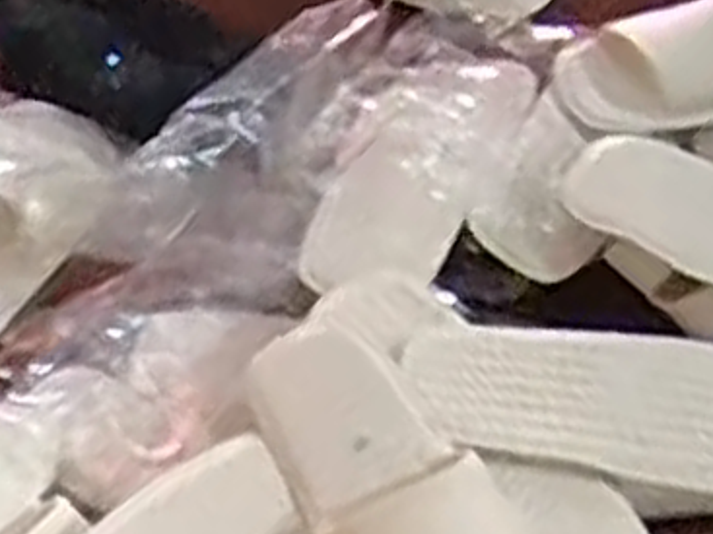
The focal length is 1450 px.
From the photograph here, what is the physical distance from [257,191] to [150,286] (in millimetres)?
92

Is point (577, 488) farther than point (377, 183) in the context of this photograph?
No

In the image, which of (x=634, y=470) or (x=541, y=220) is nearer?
(x=634, y=470)

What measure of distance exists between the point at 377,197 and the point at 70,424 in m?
0.236

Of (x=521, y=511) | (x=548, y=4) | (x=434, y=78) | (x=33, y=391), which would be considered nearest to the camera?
(x=521, y=511)

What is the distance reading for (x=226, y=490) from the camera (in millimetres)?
771

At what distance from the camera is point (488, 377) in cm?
82.2

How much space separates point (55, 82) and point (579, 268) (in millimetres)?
440

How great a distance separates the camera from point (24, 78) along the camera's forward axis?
1124mm

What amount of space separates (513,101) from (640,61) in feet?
0.320

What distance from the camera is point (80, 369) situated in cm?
89.0

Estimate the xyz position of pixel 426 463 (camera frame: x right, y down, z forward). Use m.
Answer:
(0.038, 0.106, 0.791)

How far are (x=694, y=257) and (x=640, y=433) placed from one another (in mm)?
135

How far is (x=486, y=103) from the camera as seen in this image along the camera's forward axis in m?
0.976

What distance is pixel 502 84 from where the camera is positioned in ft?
3.294

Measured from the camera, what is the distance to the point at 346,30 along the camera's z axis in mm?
1012

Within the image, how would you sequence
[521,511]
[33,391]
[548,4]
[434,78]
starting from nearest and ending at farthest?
[521,511] < [33,391] < [434,78] < [548,4]

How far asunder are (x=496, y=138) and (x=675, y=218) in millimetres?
129

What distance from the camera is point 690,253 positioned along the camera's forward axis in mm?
904

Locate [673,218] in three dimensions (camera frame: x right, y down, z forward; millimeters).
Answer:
(201, -31, 913)

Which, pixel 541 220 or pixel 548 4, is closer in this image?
pixel 541 220

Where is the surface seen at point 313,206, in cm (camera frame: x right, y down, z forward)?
(-2.7, -3.9, 92.3)
